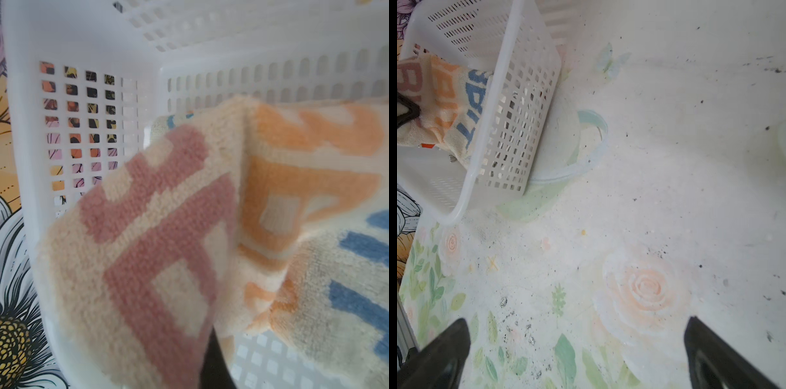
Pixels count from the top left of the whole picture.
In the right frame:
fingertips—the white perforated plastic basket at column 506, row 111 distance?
204 millimeters
